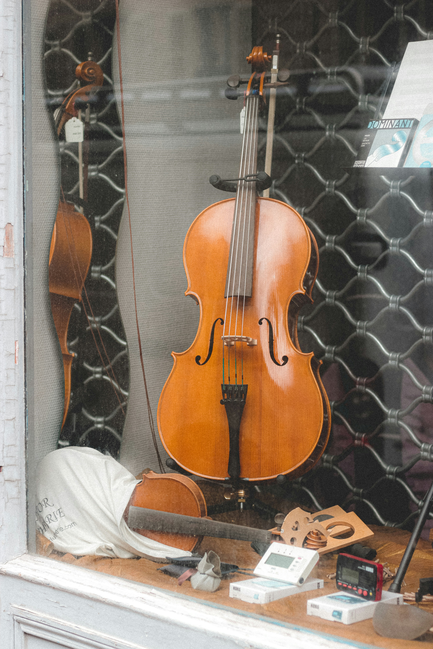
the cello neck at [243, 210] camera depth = 2.72m
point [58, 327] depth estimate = 2.82m
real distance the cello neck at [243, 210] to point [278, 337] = 0.38m
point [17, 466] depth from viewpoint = 2.76m
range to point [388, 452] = 2.81m
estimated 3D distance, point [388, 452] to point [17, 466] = 1.05m
